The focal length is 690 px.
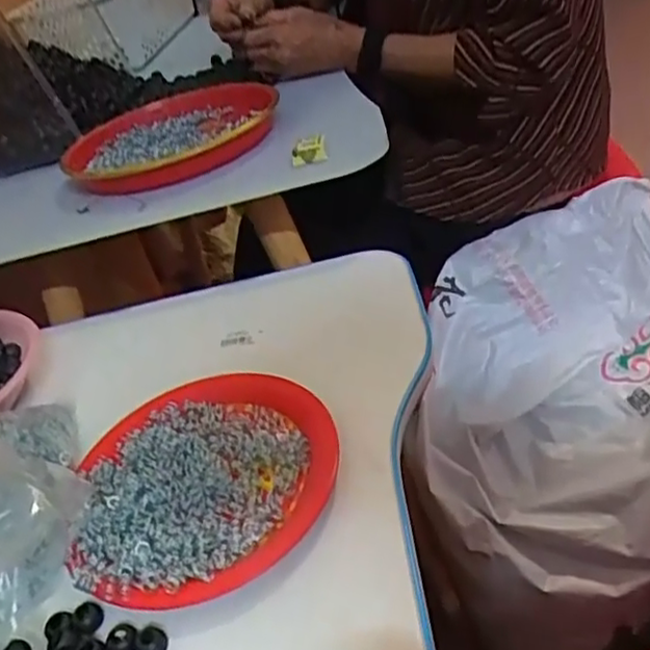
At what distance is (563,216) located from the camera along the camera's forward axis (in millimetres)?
897

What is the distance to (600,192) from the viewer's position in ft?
2.902

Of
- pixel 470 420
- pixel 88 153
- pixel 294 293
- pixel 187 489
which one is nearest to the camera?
pixel 187 489

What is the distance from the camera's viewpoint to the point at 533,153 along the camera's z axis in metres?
0.825

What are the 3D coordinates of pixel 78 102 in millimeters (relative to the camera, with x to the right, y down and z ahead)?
(-288, -260, 803)

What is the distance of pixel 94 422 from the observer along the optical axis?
56.2 centimetres

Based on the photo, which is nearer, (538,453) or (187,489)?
(187,489)

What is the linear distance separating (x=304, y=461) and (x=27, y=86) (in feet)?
1.883

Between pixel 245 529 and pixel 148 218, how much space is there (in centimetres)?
30.2

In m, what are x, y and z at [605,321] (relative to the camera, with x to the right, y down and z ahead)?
(0.361, -0.004, 0.887)

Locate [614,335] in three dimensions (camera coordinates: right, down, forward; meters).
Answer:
(0.369, 0.013, 0.880)

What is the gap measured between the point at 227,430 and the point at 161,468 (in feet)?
0.156

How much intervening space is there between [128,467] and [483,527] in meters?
0.476

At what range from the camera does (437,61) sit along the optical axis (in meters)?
0.743

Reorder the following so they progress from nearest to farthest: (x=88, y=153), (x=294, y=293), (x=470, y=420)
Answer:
(x=294, y=293) → (x=88, y=153) → (x=470, y=420)

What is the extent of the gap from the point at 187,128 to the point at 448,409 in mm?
454

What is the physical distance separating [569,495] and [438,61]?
1.629 ft

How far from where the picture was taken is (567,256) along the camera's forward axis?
87.5cm

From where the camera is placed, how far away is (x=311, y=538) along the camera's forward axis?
37.6 centimetres

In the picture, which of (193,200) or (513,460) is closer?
(193,200)

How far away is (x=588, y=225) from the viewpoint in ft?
2.922

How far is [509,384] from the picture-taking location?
86.4 centimetres

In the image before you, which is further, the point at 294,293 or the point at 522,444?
the point at 522,444
